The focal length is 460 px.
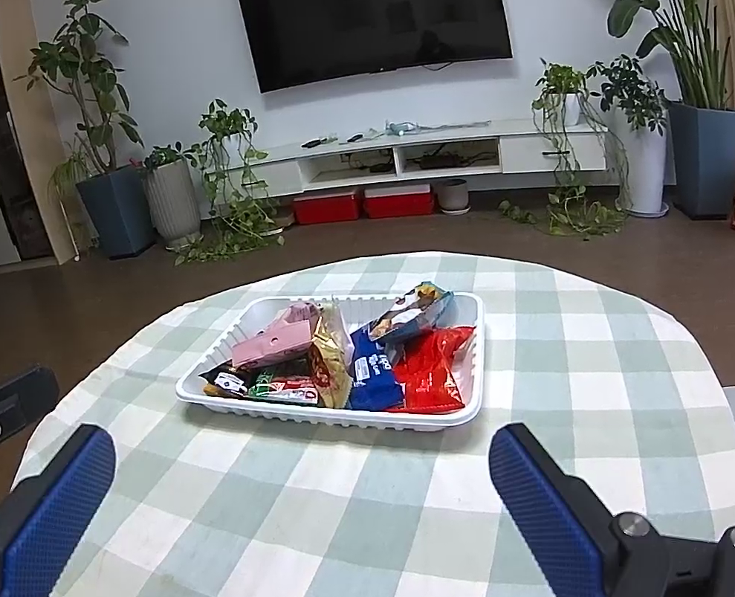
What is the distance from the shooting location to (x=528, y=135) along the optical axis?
194.4 centimetres

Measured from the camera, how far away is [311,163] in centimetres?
234.3

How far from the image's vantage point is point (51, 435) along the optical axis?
15.27 inches

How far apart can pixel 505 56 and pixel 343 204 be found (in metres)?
1.169

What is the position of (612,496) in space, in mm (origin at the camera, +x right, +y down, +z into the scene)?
(178, 136, 266)

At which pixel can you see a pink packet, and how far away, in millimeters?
(273, 343), 398 millimeters

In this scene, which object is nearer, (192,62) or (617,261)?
(617,261)

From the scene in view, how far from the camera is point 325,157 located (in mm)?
2369

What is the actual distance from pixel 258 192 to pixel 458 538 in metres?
2.310

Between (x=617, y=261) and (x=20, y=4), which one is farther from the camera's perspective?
(x=20, y=4)

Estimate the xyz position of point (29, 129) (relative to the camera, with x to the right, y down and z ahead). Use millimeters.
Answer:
(-2284, -1189, 2331)

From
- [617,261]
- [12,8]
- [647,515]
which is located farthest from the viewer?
[12,8]

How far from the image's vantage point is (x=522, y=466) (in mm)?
95

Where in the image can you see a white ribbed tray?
[240,328]

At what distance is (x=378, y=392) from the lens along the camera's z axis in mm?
373

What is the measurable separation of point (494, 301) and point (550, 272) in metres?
0.116

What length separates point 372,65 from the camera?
207.8cm

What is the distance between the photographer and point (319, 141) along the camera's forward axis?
235.2 cm

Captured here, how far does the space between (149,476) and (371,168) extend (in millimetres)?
2204

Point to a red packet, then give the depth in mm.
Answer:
(435,369), 366 mm
